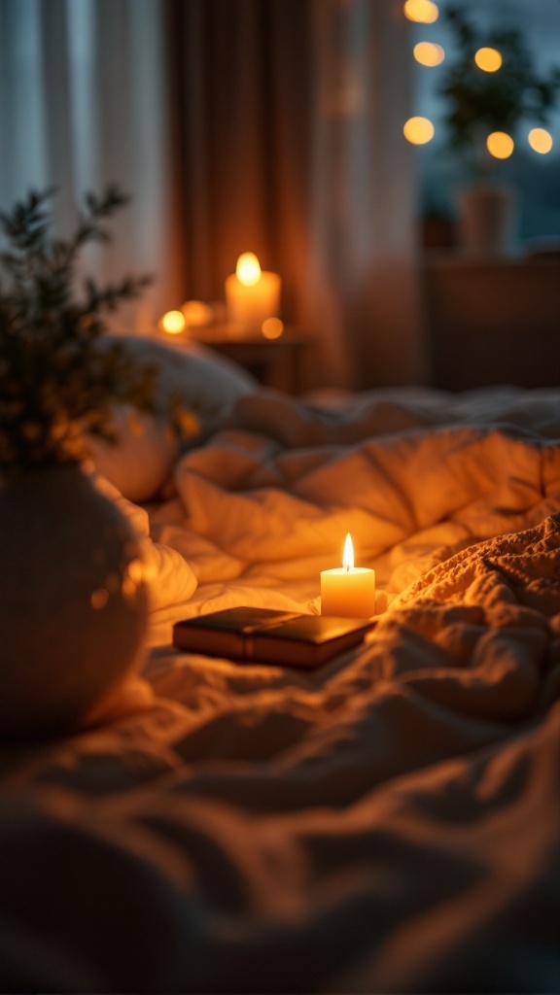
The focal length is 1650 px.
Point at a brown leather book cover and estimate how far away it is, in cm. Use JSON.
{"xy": [269, 635], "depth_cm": 156.2}
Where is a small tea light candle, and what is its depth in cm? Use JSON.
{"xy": [348, 588], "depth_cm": 166.6}
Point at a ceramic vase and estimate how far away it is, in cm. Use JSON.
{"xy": [486, 219], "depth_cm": 341.1}
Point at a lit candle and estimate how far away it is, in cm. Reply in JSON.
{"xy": [251, 294], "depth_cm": 305.4}
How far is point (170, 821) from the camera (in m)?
1.297
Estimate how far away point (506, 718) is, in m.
1.452
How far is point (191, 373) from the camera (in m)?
2.271
